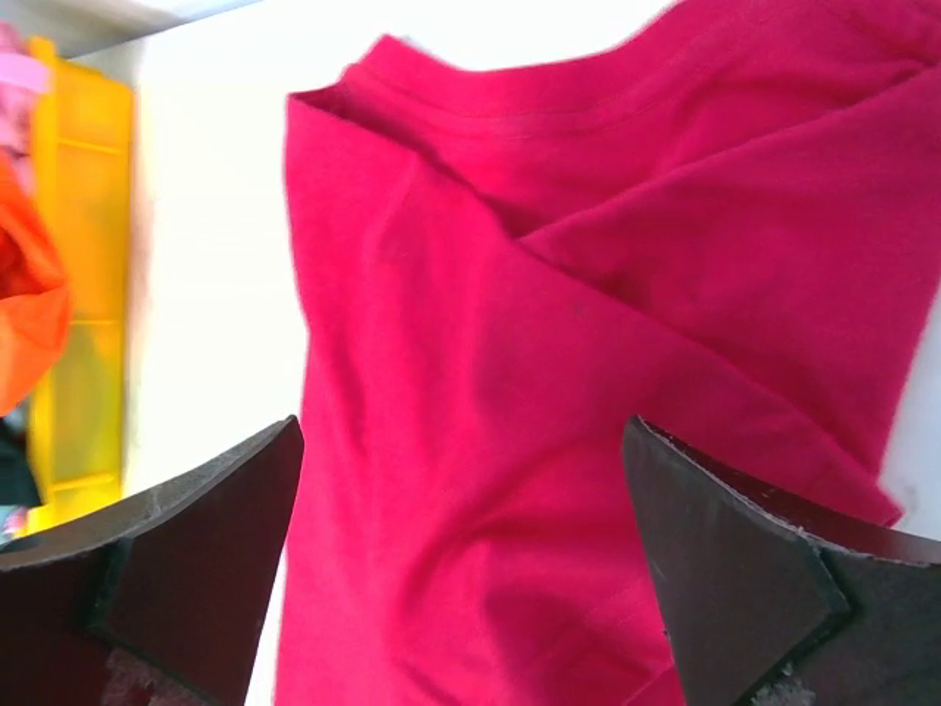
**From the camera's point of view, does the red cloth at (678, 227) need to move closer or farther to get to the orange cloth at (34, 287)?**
farther

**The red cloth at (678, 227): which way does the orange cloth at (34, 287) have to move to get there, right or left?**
right

